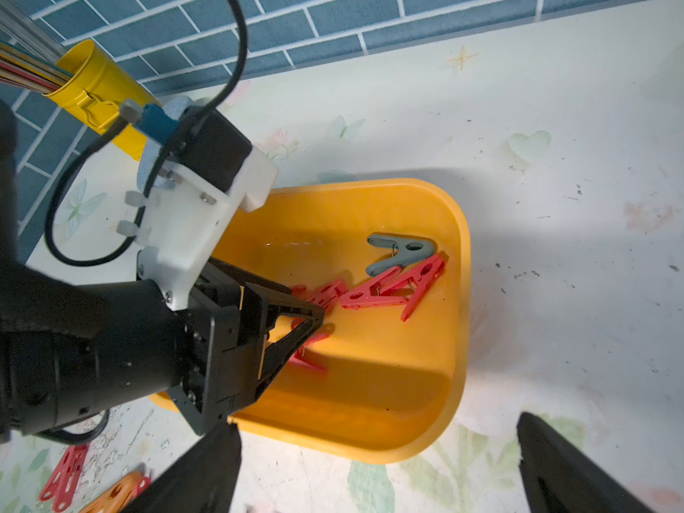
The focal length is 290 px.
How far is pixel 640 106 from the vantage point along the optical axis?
222 mm

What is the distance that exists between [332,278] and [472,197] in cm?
14.5

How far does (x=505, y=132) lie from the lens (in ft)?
0.864

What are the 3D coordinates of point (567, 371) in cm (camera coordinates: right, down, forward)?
(15.0, 7.1, 17.5)

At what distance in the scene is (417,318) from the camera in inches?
8.95

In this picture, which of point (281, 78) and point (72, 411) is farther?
point (281, 78)

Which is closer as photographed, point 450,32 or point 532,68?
point 532,68

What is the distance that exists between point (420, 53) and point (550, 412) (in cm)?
37.4

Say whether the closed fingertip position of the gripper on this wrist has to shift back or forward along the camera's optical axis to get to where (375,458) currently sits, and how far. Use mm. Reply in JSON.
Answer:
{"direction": "forward", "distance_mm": 53}

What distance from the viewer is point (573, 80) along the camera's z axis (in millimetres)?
256

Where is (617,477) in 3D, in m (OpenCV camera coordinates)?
(0.160, 0.119, 0.147)

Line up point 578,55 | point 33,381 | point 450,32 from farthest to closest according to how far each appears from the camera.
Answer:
point 450,32, point 578,55, point 33,381

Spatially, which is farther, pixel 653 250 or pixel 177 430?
pixel 177 430

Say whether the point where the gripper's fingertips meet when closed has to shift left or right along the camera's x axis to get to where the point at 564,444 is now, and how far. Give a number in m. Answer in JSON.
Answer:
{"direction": "right", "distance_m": 0.049}

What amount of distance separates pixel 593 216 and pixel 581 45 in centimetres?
18.1

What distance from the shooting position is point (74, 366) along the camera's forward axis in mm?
126

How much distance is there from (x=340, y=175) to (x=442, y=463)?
0.264 metres

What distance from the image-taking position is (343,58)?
0.431 metres

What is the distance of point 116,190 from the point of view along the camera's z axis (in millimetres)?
499

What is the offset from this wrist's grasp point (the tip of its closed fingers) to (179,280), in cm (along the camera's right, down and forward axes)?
(-8.9, -4.2, 5.8)

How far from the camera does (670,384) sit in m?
0.152

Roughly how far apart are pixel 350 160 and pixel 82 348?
0.269 m

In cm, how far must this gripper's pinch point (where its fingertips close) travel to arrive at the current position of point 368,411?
13.5

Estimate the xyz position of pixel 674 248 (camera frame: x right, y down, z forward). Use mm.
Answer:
(229, -6, 176)

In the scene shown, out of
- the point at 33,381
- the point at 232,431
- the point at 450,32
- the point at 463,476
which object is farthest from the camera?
the point at 450,32

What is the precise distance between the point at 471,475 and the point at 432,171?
235mm

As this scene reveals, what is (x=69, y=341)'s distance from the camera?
125 mm
